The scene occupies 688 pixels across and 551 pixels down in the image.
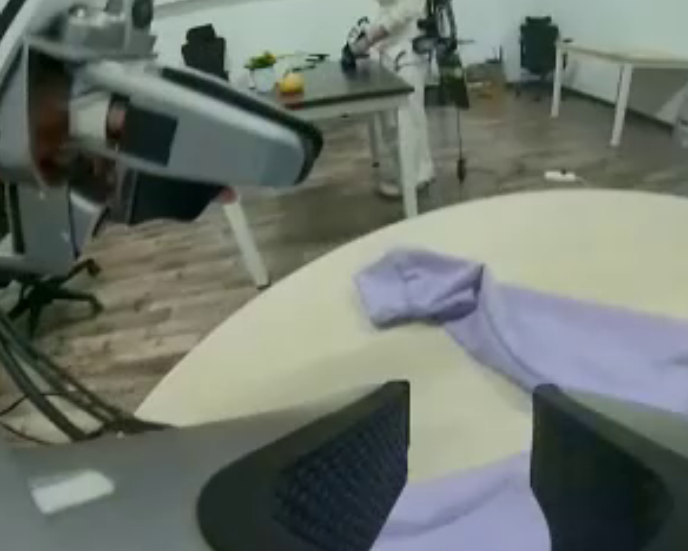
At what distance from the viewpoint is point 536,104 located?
127.44 inches

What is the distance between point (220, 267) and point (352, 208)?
2.540 feet

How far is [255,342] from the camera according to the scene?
0.360 m

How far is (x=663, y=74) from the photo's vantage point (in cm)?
203.8

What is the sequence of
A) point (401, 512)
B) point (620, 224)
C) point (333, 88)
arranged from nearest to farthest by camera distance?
point (401, 512) → point (620, 224) → point (333, 88)

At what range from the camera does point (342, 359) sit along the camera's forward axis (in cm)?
32.5

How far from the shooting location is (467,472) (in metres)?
0.214

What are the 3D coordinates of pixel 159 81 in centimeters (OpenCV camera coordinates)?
(-8.0, -7.4, 13.6)

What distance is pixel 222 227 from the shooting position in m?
2.157

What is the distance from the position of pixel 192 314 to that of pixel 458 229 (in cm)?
143.0

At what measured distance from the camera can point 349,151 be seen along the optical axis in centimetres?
280.5

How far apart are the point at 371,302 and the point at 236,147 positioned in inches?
9.02

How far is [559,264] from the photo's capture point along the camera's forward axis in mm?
353

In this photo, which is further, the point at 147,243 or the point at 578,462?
the point at 147,243

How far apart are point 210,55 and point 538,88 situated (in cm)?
406.2

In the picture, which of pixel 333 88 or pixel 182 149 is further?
pixel 333 88

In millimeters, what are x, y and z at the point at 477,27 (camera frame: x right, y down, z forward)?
(1490, -3146, 3608)

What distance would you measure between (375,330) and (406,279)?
5.7 centimetres

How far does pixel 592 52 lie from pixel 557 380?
10.203 feet

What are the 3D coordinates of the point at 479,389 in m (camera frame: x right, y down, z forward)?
(0.102, 0.094, 0.269)

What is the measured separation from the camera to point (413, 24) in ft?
5.105

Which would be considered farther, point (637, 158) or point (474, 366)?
point (637, 158)

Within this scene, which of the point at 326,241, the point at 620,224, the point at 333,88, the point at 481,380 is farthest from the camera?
the point at 326,241
